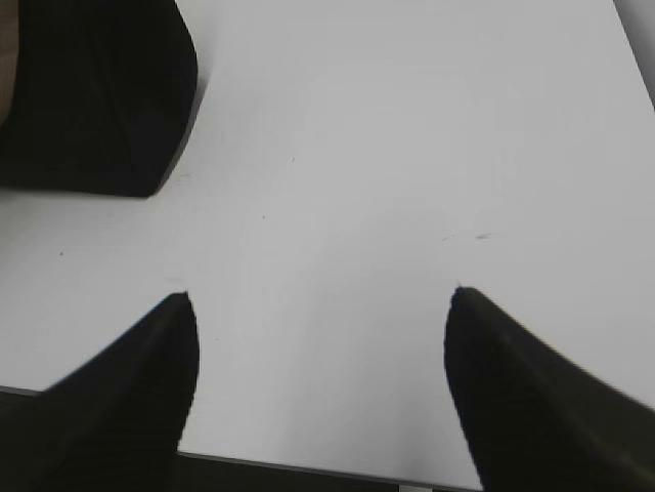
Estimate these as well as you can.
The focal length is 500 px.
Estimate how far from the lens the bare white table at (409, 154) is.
44 cm
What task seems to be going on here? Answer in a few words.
No clear task; gripper above table
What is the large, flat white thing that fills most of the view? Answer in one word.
Table
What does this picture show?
A mostly empty white tabletop with a few small marks, two dark gripper fingers at the bottom and a black object at the upper left.
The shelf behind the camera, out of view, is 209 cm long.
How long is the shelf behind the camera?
The shelf behind the camera is 209 cm long.
